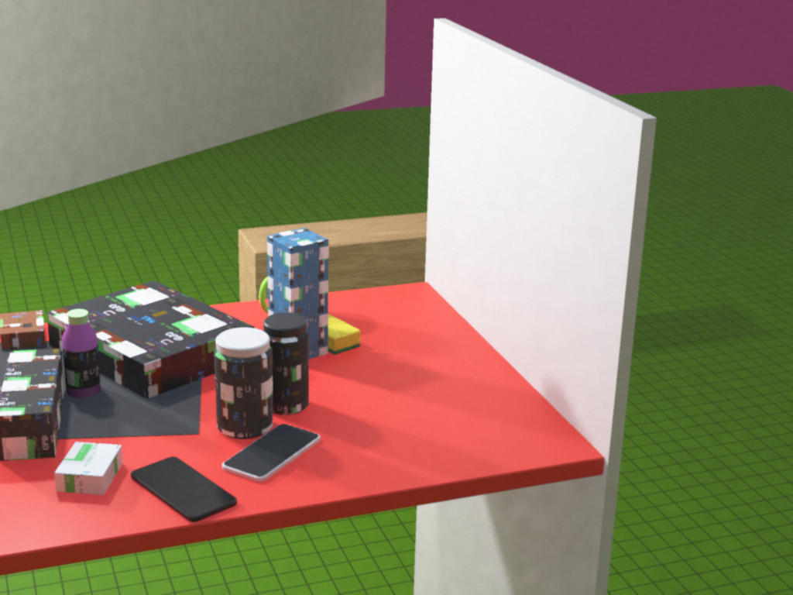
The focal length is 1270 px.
Which object has the greater depth, pixel (193, 549) or the bottle at (80, 356)? Format: JSON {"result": "pixel (193, 549)"}
Which object has the greater depth, pixel (132, 549) or pixel (0, 362)? Format: JSON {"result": "pixel (0, 362)"}
Which object has the greater depth, pixel (266, 296) or the box at (150, 336)? Format: JSON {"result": "pixel (266, 296)"}
Which object has the greater depth, pixel (201, 314) or pixel (199, 290)? Format: JSON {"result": "pixel (199, 290)"}
Estimate, in the real 3D scene, the distance from the box at (150, 336) to the bottle at (80, 356). I need it in meters. Format: JSON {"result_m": 0.13}
Work out how far pixel (343, 342) is from the camera's viewpoint. I need it in meters. Format: JSON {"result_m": 2.09}
